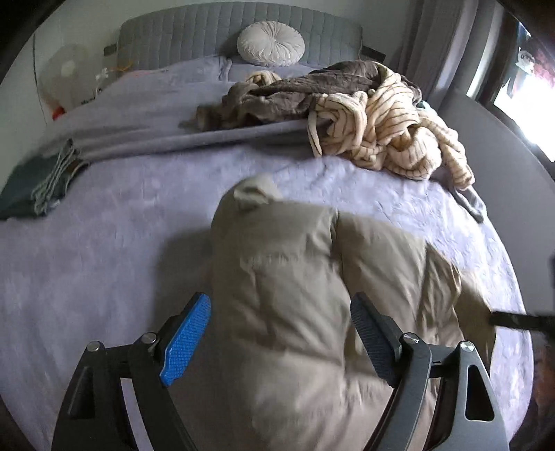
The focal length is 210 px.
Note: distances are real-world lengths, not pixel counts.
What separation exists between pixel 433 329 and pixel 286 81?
47.7 cm

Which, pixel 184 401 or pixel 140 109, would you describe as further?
pixel 140 109

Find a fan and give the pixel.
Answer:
(66, 76)

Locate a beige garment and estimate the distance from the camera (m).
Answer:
(295,277), 0.161 m

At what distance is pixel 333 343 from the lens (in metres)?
0.139

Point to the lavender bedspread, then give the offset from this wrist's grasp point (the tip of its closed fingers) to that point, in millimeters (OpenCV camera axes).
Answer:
[103,243], offset (-272, -21, 121)

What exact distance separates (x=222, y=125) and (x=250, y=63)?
2.632 feet

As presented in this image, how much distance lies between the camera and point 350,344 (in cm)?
14.0

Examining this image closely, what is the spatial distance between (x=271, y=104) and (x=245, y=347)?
39.4cm

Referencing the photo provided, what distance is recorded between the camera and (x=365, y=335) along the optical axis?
0.087 m

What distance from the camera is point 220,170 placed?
15.24 inches

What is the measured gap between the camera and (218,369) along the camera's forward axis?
0.198 metres

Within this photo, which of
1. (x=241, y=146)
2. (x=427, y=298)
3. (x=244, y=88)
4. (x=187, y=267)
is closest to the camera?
(x=427, y=298)

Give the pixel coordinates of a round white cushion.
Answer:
(271, 43)

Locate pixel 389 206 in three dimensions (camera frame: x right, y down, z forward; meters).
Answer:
(0.225, -0.056, 0.391)

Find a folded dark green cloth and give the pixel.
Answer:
(37, 187)

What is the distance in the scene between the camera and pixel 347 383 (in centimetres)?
12.5

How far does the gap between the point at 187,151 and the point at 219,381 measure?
43.0 centimetres

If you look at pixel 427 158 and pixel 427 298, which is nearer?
pixel 427 298

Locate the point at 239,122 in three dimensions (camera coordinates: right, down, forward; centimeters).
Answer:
(-8.3, -24.1, 41.0)

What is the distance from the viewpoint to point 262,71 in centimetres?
41.2

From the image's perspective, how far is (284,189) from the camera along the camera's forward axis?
0.383 meters
